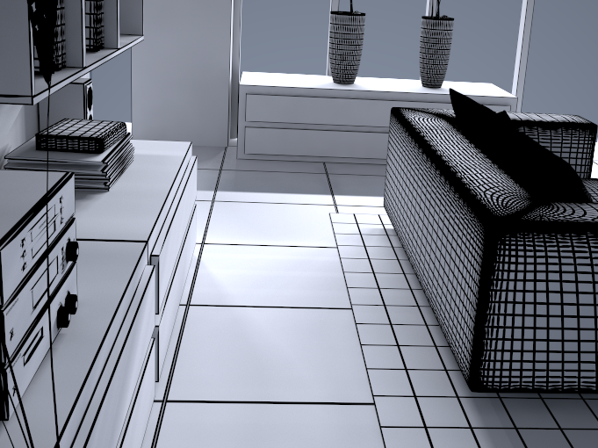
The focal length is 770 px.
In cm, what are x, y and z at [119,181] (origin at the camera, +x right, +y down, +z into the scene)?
(-56, -14, 246)

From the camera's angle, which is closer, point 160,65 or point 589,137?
point 589,137

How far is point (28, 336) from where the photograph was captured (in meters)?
1.27

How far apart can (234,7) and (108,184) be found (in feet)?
9.36

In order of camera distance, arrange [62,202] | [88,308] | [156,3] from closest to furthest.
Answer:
1. [62,202]
2. [88,308]
3. [156,3]

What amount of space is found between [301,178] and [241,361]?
208 cm

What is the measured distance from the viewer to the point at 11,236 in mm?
1158

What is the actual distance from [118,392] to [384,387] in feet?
3.06

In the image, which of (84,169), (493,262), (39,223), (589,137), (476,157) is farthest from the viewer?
(589,137)

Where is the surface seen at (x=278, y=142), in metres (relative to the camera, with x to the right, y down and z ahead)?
(-0.12, -0.49, 4.59)

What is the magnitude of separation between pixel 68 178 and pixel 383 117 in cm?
329

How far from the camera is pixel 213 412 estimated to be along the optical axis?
2067 millimetres

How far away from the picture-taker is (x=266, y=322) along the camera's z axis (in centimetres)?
258

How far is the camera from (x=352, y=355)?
7.84ft

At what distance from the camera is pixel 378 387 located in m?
2.21

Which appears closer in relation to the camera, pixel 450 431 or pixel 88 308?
pixel 88 308

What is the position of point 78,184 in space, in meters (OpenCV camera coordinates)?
(-0.65, -0.12, 2.31)

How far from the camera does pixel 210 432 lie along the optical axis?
1981mm

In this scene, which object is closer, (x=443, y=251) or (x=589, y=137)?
(x=443, y=251)

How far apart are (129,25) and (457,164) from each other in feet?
5.60

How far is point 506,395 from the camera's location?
86.5 inches

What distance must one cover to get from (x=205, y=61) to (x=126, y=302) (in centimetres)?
329

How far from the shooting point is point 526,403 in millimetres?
2163
